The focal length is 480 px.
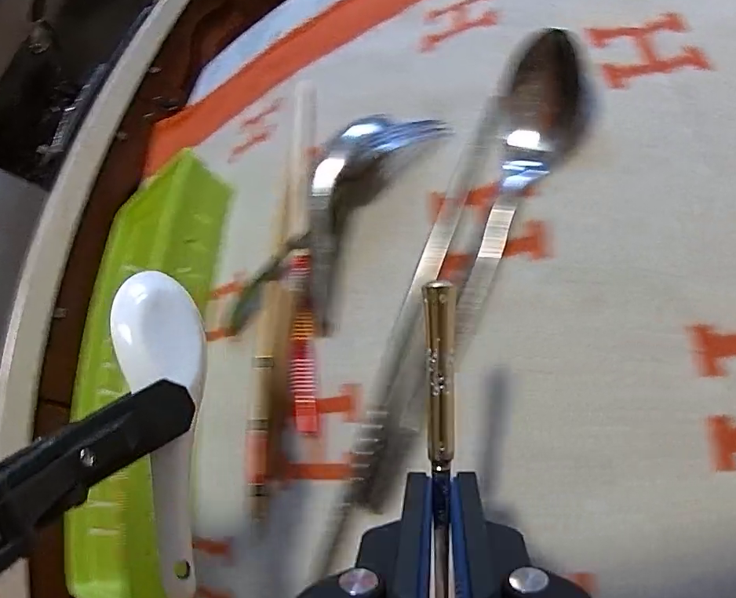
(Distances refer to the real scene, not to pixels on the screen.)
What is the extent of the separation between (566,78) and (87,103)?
0.74m

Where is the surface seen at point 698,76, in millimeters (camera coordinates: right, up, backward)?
(124, 94, -142)

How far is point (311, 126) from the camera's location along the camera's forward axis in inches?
11.56

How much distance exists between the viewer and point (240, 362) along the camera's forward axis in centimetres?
25.3

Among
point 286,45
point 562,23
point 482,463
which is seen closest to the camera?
point 482,463

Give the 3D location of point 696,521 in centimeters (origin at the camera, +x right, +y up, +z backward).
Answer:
(8.9, -6.0, -9.8)

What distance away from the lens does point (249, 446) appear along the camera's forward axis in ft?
0.74

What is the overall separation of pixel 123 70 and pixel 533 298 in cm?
62.6

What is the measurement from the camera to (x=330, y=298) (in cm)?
21.8

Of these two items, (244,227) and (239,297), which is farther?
(244,227)

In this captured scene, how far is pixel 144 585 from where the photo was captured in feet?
0.65

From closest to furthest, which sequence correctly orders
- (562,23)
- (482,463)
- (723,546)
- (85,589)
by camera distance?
(723,546) < (482,463) < (562,23) < (85,589)

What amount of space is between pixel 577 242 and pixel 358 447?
0.11 meters

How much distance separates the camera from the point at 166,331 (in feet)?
0.51

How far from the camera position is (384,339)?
7.59 inches

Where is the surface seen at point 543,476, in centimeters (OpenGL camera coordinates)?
(5.3, -5.4, -13.3)

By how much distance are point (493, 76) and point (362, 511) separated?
0.20 m

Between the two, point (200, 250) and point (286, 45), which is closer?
point (200, 250)

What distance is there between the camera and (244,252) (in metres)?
0.29

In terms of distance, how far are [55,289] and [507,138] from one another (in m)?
0.46

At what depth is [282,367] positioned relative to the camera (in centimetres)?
22.4

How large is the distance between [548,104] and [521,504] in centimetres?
14.2

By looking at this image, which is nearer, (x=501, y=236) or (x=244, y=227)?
(x=501, y=236)
